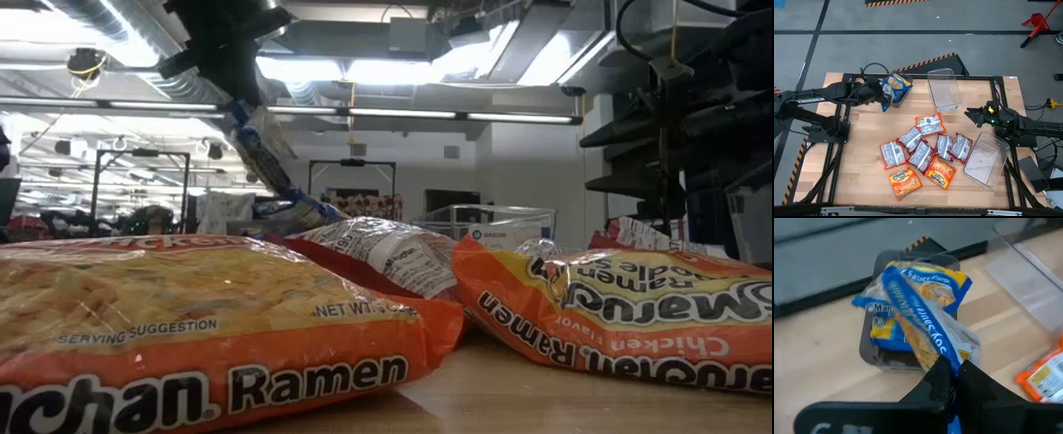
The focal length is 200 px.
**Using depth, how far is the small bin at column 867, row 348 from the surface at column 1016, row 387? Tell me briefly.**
10.2 inches

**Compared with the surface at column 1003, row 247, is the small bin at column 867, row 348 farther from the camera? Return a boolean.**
false

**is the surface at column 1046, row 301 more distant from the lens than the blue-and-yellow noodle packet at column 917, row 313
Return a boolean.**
true

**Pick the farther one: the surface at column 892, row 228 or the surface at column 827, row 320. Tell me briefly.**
The surface at column 892, row 228 is deeper.

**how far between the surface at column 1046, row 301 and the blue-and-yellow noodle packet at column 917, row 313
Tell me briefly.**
It's about 13.4 inches.

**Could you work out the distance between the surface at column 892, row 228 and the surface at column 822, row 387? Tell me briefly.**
Approximately 63.1 inches.

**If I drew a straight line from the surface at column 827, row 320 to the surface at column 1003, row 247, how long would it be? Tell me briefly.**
Straight line: 14.0 inches.

